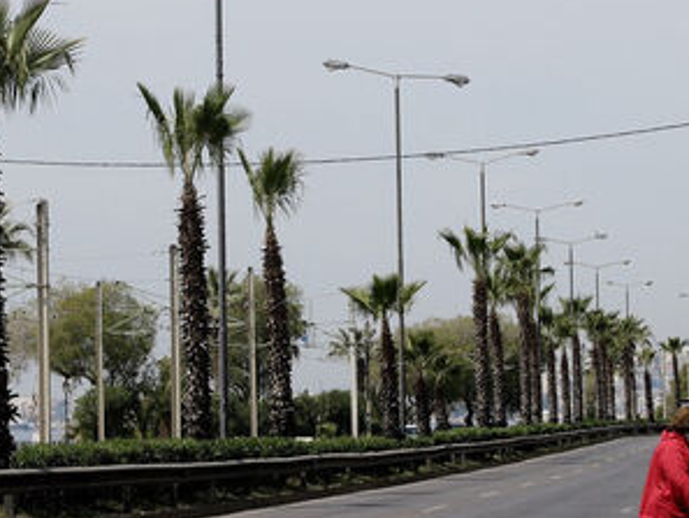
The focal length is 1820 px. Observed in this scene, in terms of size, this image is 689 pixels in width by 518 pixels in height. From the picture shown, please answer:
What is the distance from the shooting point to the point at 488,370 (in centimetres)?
7545

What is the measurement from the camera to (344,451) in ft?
160

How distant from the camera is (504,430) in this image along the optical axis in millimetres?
74592

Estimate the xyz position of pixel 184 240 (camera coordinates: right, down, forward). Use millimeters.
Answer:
(-3399, -391, 38702)

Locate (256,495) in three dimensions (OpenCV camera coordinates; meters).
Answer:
(-1.90, 5.09, 39.00)

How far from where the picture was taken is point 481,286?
241ft

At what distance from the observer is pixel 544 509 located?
110ft

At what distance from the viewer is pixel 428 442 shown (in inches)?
2354

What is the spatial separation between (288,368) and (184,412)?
7.36 m

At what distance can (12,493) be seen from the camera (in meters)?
27.7

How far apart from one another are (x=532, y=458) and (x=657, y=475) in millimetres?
59157

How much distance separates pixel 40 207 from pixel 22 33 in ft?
79.4

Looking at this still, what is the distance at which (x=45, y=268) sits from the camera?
52.4m

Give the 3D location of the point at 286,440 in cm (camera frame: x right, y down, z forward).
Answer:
(-140, 436, 4369)

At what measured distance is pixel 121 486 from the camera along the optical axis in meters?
32.3

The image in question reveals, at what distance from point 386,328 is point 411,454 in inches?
411
